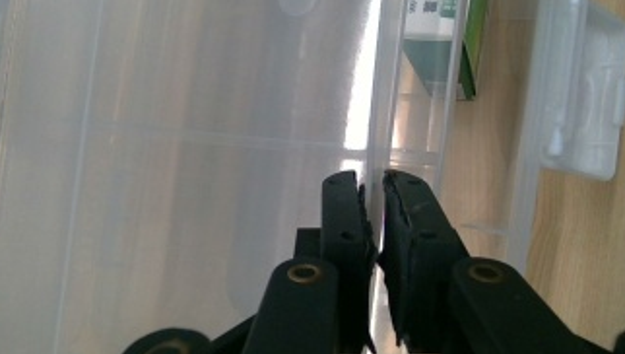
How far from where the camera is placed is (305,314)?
6.3 centimetres

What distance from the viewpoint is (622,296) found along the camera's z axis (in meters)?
0.211

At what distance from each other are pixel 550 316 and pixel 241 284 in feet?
0.517

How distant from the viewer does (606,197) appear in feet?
0.714

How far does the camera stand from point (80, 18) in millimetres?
241

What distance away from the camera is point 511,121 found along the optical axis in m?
0.239

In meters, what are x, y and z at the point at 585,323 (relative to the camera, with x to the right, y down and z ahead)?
(0.146, 0.078, 0.217)

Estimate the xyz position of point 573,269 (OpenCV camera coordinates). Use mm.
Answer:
(142, 50, 221)

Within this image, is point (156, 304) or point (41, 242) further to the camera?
point (41, 242)

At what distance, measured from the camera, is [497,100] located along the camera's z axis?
243 millimetres

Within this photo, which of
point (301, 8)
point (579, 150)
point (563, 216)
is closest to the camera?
point (579, 150)

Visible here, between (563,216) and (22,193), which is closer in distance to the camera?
(563,216)

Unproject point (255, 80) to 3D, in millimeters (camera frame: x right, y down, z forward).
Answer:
(-27, -46, 204)

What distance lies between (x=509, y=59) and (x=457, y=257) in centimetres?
20.4

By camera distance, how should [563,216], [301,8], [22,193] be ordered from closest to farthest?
1. [301,8]
2. [563,216]
3. [22,193]

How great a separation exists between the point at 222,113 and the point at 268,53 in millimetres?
37

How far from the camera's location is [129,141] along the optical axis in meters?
0.227

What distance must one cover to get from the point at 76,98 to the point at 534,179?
23.4cm

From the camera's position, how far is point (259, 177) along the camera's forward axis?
0.202 m

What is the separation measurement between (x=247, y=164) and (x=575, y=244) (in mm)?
180

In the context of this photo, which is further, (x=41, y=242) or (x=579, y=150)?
(x=41, y=242)

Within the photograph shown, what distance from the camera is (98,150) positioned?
23.3cm
